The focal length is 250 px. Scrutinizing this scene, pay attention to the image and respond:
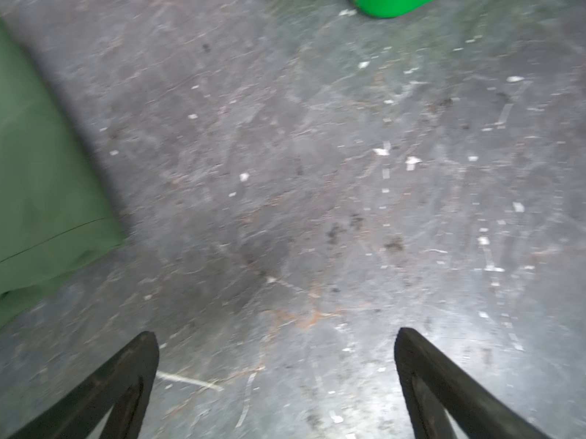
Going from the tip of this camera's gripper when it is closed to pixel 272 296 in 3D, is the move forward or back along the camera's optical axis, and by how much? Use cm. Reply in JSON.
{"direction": "forward", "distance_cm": 8.2}

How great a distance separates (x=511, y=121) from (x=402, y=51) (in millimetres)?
100

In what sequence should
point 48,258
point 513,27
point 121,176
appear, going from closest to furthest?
point 48,258 < point 121,176 < point 513,27

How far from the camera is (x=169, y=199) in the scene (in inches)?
7.45

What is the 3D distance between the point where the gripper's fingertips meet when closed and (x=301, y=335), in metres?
0.084

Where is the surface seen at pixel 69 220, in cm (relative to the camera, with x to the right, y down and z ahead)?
(-15.3, 0.0, 15.8)

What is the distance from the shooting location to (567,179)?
196 millimetres

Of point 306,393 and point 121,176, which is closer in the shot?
point 306,393

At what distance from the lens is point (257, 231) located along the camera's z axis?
0.611ft

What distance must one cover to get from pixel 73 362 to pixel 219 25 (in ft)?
0.925

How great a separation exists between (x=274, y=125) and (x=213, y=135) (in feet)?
0.169

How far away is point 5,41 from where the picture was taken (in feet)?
0.581

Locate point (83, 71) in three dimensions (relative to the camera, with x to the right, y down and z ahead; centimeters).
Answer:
(-19.2, -12.7, 20.6)

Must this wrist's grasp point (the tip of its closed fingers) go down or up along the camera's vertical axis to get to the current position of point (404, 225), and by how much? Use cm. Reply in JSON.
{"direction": "up", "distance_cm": 4.3}

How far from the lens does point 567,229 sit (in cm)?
19.0

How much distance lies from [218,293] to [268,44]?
7.95 inches

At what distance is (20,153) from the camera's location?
0.526ft

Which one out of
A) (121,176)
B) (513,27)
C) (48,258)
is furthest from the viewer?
(513,27)

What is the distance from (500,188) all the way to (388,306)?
11.9 cm

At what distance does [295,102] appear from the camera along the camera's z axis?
20.3 centimetres

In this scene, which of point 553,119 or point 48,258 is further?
point 553,119

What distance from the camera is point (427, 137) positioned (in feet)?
0.656

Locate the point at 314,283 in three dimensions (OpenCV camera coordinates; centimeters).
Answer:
(1.4, 4.3, 18.1)

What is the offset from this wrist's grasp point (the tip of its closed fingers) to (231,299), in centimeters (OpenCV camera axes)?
(-3.9, 0.8, 8.1)

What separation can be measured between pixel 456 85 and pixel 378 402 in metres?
0.232

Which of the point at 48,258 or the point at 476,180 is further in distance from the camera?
the point at 476,180

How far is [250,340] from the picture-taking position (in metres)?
0.174
